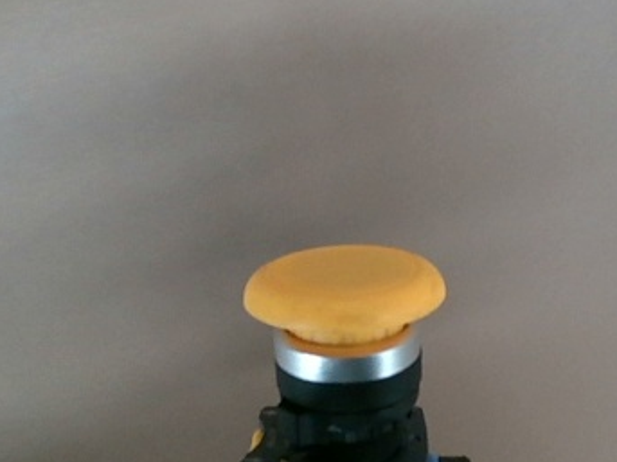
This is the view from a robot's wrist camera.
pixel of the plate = Not in view
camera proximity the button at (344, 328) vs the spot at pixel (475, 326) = The button at (344, 328)
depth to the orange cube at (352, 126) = Not in this picture
